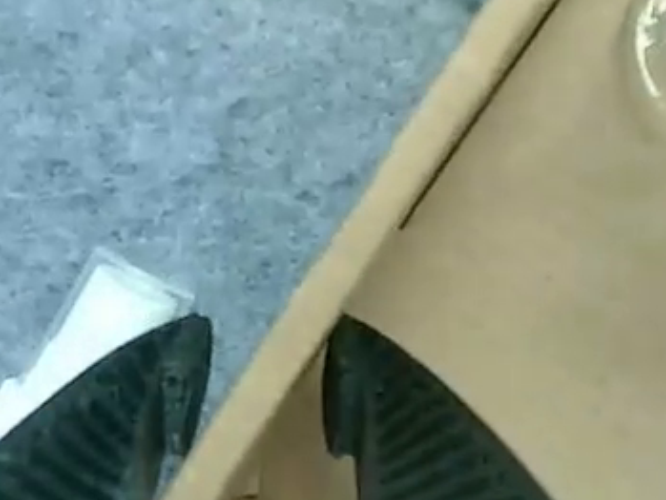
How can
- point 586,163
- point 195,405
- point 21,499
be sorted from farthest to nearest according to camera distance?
point 586,163 > point 195,405 > point 21,499

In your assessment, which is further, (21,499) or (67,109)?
(67,109)

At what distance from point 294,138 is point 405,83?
0.02 meters

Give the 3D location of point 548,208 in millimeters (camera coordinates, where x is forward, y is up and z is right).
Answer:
(139, 7, 34)

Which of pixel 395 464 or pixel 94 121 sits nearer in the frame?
pixel 395 464

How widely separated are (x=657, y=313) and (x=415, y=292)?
0.04 meters

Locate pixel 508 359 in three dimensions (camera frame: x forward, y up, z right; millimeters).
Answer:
(138, -17, 27)

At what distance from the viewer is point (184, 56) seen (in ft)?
0.48

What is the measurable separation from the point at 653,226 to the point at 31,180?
0.337 ft

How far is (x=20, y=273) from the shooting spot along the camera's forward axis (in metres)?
0.14

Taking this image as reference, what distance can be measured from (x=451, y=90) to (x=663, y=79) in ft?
0.19

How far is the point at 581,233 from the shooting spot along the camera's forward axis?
13.9 cm

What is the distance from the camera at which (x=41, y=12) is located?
5.77 inches

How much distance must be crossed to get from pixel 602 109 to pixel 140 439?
0.09 metres

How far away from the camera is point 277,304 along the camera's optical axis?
142mm

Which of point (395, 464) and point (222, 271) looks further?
point (222, 271)

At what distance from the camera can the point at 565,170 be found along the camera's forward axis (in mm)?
139

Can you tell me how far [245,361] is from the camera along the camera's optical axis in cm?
14.2

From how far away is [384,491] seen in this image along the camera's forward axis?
9.5 cm

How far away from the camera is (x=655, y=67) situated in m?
0.14

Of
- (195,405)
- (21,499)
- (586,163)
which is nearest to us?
(21,499)

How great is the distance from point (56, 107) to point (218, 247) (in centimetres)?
3.8

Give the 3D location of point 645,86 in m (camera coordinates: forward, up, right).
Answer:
(0.139, 0.026, 0.050)
